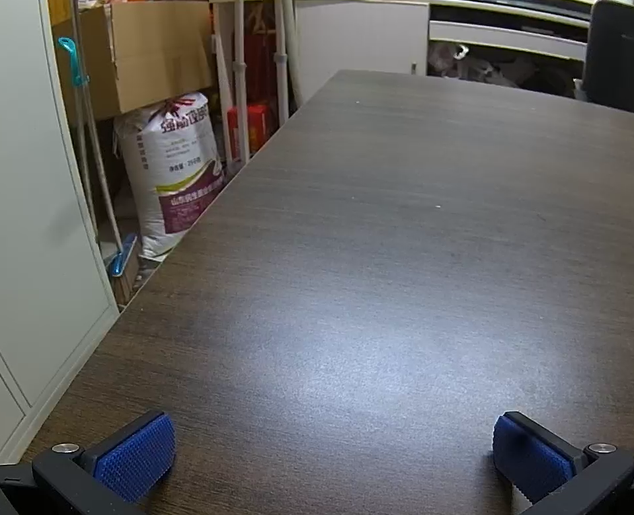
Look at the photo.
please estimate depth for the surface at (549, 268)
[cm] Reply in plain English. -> The surface at (549, 268) lies at roughly 22.6 cm from the camera.
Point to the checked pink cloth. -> I can't answer that: there isn't a checked pink cloth in the photo.
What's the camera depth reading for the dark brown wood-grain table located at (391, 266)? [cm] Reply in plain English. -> Measured from the camera, the dark brown wood-grain table located at (391, 266) is 23.0 cm away.
